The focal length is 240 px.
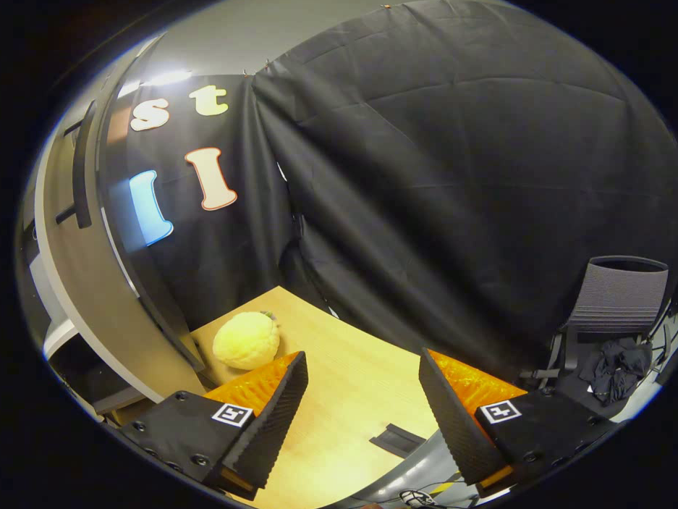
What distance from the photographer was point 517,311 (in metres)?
0.50

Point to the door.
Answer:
[85,282]

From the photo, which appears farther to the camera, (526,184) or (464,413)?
(526,184)

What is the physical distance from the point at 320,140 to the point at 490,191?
62.8cm

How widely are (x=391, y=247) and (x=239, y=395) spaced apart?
0.70 meters

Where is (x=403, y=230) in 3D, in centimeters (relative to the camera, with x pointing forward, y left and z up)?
(69.7, -20.2, 8.6)

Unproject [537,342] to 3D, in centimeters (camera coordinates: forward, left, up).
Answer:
(46.7, -61.9, -31.6)

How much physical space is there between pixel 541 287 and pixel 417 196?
18.22 inches

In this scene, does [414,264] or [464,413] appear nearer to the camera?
[464,413]

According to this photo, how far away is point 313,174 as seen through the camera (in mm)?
850

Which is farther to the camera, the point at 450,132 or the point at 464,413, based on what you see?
the point at 450,132

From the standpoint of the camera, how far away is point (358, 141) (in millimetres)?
655

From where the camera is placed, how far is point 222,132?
0.80 meters

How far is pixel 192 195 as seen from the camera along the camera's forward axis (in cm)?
70.2

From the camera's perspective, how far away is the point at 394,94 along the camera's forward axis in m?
0.51

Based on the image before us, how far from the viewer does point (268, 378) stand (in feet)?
0.35

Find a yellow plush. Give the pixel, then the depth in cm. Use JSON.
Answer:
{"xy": [246, 340], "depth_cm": 47.9}

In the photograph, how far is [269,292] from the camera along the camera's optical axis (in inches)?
33.28

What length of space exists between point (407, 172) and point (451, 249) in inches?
11.04
